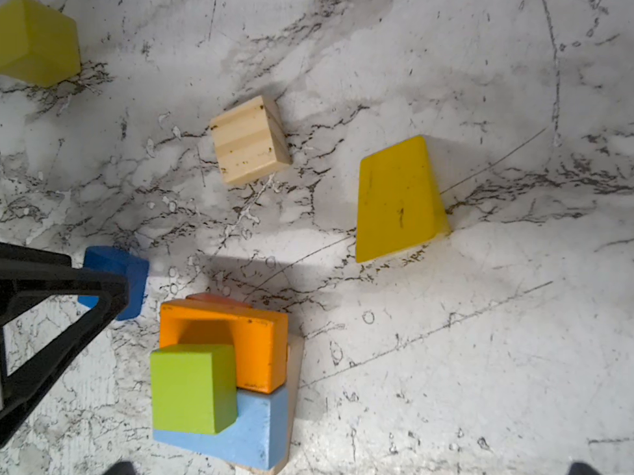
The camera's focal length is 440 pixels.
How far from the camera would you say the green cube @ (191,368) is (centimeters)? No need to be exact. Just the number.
17
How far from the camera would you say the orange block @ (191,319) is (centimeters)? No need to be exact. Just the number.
19
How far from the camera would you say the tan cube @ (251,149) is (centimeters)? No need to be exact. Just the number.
19
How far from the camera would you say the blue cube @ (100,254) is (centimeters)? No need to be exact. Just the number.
22
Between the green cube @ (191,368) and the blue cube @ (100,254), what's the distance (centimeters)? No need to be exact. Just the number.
10
